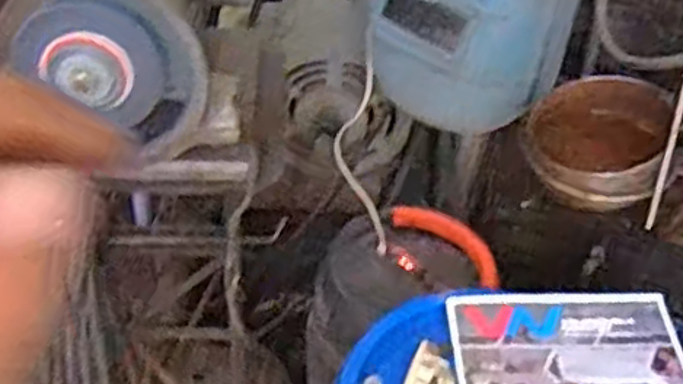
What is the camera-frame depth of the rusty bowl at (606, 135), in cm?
86.6
